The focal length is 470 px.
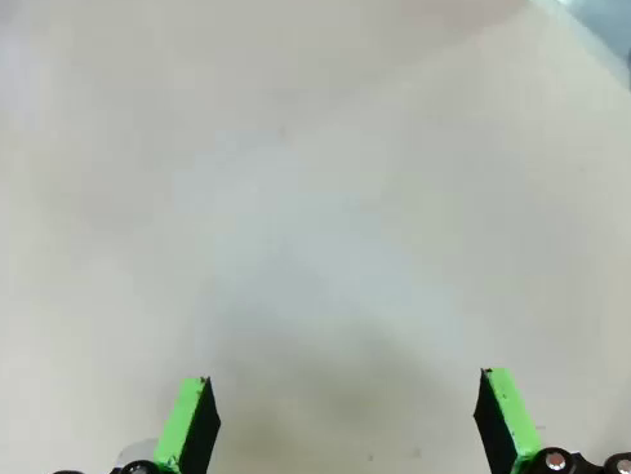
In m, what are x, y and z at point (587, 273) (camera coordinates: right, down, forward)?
(0.176, 0.021, 0.269)

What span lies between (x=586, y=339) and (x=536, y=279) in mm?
56

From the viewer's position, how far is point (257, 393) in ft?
0.778

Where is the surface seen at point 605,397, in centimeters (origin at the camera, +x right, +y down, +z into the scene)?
(19.4, 10.4, 25.9)

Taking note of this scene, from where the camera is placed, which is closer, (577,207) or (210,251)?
(210,251)

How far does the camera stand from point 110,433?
224 millimetres

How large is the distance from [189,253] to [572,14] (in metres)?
1.633

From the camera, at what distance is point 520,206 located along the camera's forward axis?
0.270m

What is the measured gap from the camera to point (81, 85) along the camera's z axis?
0.251 meters

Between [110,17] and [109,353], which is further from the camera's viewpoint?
[110,17]

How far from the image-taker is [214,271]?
24.4 cm

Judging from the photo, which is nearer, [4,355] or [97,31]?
[4,355]

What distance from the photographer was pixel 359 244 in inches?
10.04

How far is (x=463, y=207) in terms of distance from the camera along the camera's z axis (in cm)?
26.5

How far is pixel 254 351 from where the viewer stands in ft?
0.788

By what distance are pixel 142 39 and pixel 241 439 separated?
241mm

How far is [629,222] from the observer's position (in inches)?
10.99

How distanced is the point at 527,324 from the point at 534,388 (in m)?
0.040

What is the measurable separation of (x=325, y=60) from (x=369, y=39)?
0.033 m

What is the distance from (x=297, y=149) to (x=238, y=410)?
14.5cm

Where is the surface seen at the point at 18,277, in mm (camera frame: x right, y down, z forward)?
(-169, 20, 231)
